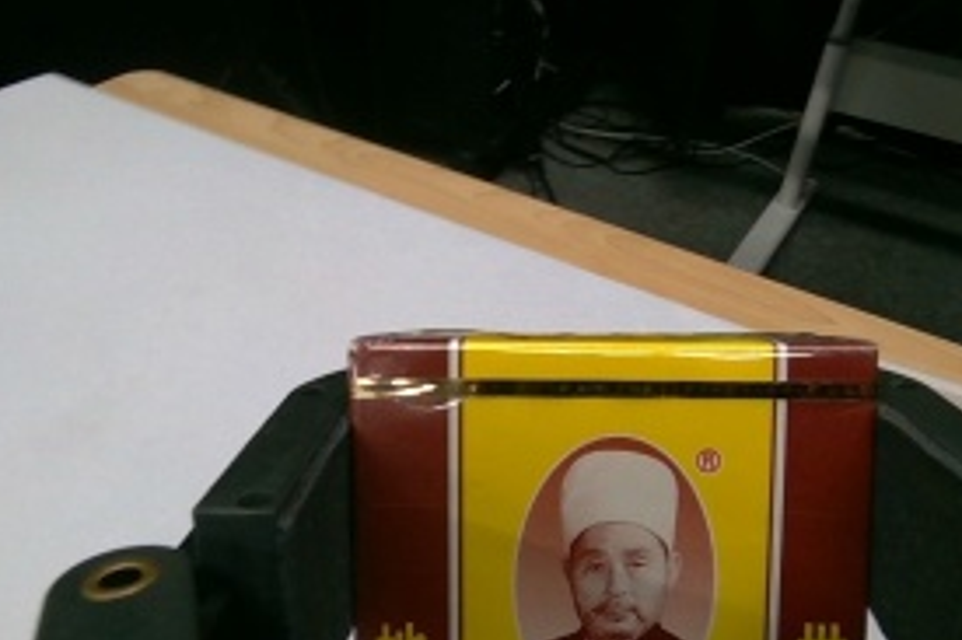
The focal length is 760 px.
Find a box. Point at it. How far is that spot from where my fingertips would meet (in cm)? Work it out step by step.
Where the fingertips would meet: pixel (597, 407), depth ≈ 11.2 cm
Box: pixel (613, 480), depth ≈ 7.3 cm
Ahead = object depth - fingertip depth = 7.3 - 11.2 = -3.9 cm
Right of the fingertips ≈ -0.2 cm
Down from the fingertips ≈ 0.5 cm
Total distance = sqrt(ahead^2 + right^2 + down^2) = sqrt((-3.9)^2 + (-0.2)^2 + 0.5^2) = 3.9 cm
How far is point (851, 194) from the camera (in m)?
1.742
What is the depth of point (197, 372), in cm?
32.8
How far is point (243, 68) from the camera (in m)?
1.309
